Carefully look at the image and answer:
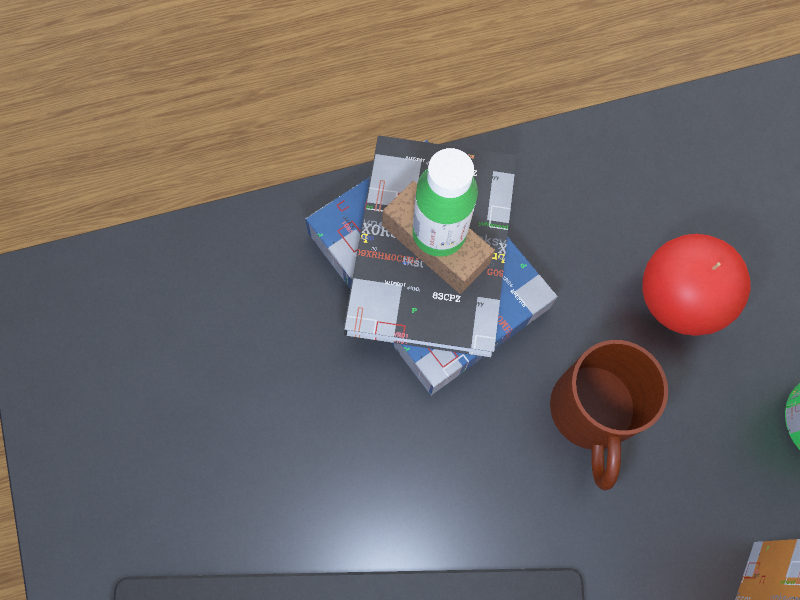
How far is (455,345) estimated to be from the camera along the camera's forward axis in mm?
638

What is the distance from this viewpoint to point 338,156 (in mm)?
1754

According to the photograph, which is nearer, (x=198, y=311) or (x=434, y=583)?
(x=434, y=583)

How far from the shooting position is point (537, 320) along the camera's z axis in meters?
0.702

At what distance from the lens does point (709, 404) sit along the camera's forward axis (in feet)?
2.240

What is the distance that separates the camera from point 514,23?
6.146 feet

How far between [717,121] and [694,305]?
0.227 meters

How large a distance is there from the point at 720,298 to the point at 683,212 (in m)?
0.129

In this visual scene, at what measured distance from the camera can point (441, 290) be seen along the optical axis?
0.652 metres

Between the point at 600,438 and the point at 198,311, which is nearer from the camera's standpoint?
the point at 600,438

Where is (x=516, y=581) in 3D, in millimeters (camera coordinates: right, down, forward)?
(89, 216, 623)

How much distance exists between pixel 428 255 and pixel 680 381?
0.245 m

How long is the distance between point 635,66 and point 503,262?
136.3cm

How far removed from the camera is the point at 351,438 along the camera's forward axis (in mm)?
666

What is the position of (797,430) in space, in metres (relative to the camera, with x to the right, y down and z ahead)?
(0.322, 0.106, 0.657)

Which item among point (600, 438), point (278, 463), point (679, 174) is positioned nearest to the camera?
point (600, 438)

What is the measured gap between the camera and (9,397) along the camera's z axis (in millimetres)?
669

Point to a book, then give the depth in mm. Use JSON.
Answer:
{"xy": [409, 285], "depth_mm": 653}
